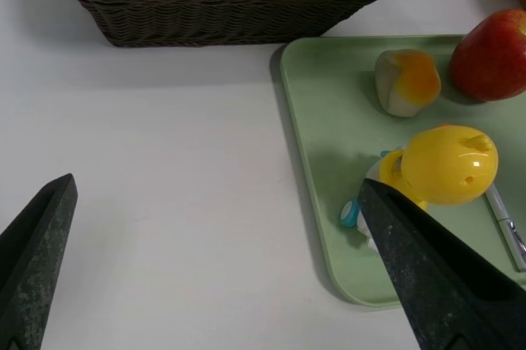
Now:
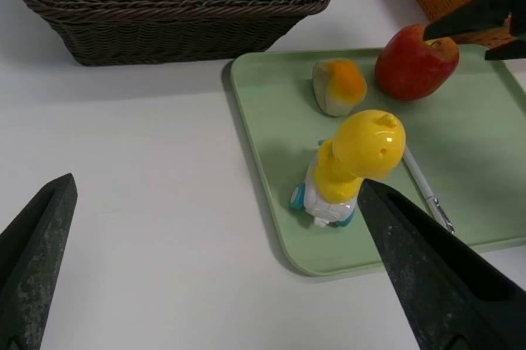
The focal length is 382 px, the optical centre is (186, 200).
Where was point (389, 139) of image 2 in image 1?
[476, 163]
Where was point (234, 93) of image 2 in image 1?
[284, 85]
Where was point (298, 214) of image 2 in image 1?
[348, 232]
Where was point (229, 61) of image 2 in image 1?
[279, 46]
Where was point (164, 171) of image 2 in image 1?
[199, 173]
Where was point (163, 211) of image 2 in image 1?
[196, 219]
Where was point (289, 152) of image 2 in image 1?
[342, 158]
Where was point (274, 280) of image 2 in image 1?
[315, 306]
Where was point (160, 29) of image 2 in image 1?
[204, 10]
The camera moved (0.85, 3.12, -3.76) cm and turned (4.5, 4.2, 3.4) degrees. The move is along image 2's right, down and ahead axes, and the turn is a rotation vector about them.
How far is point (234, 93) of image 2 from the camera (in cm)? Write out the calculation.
Same point in image 1: (284, 85)
Lens distortion: small
With the camera's turn undone = (284, 85) rotated by (-4.5, -4.2, -3.4) degrees = (247, 114)
Parallax in y = 114 - 93 = 21 px
Pixels from centre = 114 - 200 = -86 px
Depth = (focal length * move down - pixels from centre * move ahead) / parallax = (382 * 3.12 - (-86) * (-3.76)) / 21 = (1191.84 - 323.36) / 21 = 868.48 / 21 = 41.4 cm
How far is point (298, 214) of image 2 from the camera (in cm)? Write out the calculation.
Same point in image 1: (348, 232)
Lens distortion: small
With the camera's turn undone = (348, 232) rotated by (-4.5, -4.2, -3.4) degrees = (320, 252)
Parallax in y = 252 - 214 = 38 px
Pixels from centre = 252 - 200 = 52 px
Depth = (focal length * move down - pixels from centre * move ahead) / parallax = (382 * 3.12 - 52 * (-3.76)) / 38 = (1191.84 - (-195.52)) / 38 = 1387.36 / 38 = 36.5 cm
